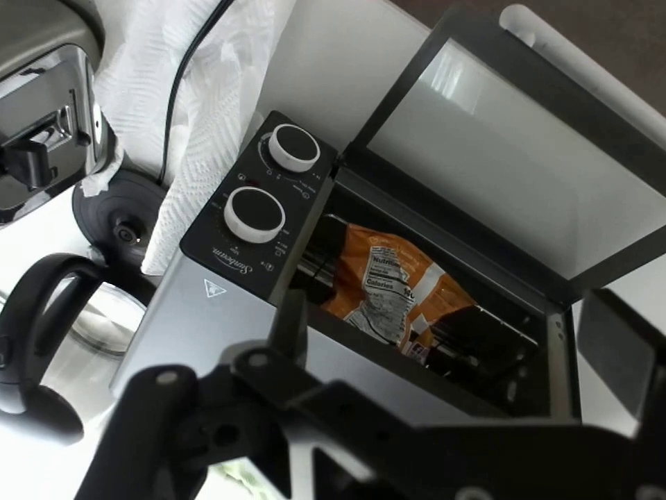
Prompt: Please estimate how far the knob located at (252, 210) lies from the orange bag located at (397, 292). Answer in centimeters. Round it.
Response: Approximately 14 cm

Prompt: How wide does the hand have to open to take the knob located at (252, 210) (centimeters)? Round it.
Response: Approximately 4 cm

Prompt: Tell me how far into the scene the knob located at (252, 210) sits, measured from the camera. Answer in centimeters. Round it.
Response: Approximately 36 cm

